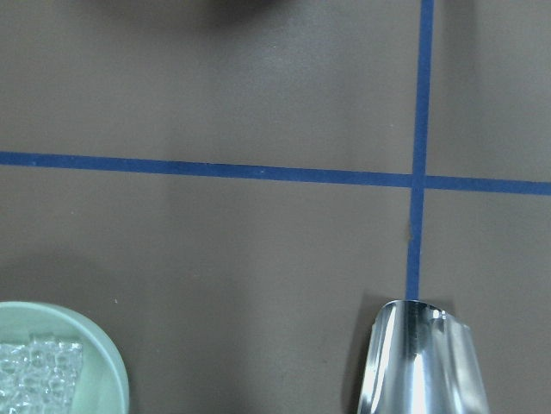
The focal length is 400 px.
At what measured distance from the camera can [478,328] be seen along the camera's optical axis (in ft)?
0.994

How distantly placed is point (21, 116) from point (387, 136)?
0.908 ft

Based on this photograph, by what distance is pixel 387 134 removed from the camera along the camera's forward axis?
1.000ft

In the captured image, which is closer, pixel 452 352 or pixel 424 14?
pixel 452 352

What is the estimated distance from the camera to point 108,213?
298mm

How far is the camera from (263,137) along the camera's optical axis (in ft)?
0.992

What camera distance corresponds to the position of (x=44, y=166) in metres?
0.298

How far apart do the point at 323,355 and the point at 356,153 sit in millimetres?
155

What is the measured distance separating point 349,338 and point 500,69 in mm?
238

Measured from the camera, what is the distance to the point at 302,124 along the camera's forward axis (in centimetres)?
30.3

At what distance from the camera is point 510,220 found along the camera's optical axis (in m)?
0.306

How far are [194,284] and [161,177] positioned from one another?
84 millimetres

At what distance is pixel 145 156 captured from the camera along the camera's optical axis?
300mm

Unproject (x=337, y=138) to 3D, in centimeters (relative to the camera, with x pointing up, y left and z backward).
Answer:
(5.1, -4.6, -30.4)

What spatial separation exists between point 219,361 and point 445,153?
0.233 meters

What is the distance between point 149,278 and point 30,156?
0.127m

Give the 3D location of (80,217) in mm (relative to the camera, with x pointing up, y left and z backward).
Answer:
(-9, 146, -297)

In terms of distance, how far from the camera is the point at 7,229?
296 mm

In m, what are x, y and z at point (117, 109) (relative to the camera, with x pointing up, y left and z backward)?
(0.073, 0.120, -0.300)
